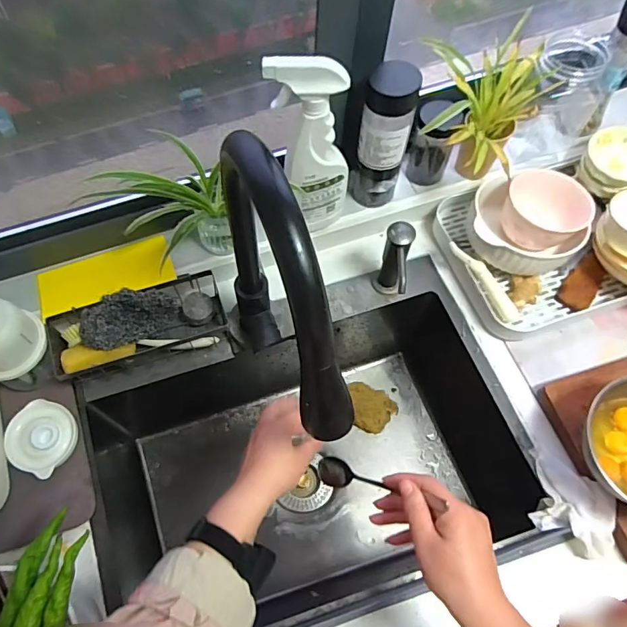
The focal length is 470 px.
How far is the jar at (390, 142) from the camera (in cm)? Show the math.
Endpoints: (399, 60), (371, 207)
Physical size ≈ 20.8 cm
Size in the image = √((399 − 371)² + (207 − 60)²) = 150 px
Distance = focal length × physical size / size in the image = 470 × 20.8 / 150 = 65.2 cm
